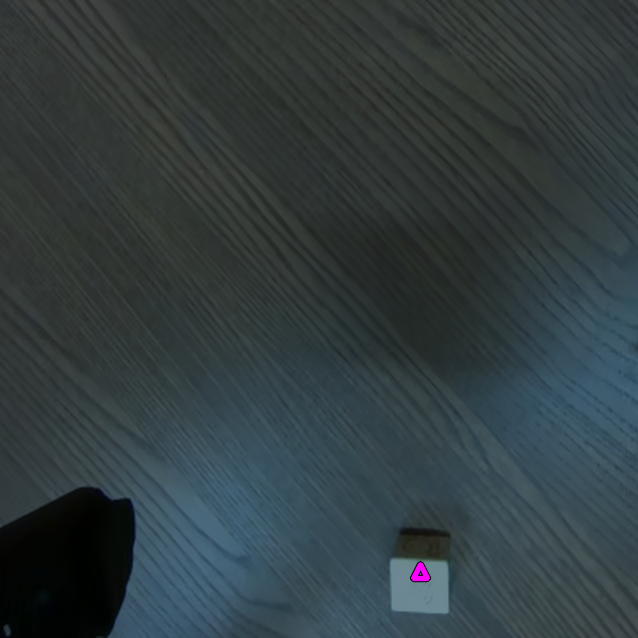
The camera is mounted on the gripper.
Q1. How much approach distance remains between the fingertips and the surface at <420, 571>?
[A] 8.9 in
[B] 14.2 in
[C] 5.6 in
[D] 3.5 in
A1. C

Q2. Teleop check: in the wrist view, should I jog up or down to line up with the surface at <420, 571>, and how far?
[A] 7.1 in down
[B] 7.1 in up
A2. A

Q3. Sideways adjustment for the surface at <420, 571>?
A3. 0.5 in to the right

